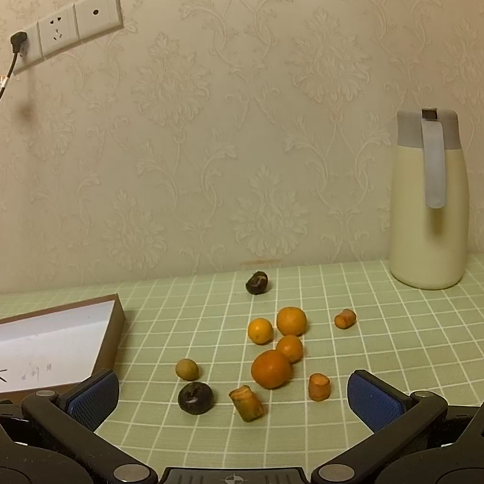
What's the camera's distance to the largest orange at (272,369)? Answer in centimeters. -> approximately 36.4 cm
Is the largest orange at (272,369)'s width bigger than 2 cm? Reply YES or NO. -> YES
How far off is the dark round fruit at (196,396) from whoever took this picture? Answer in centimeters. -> approximately 35.7 cm
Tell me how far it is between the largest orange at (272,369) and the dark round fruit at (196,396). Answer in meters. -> approximately 0.085 m
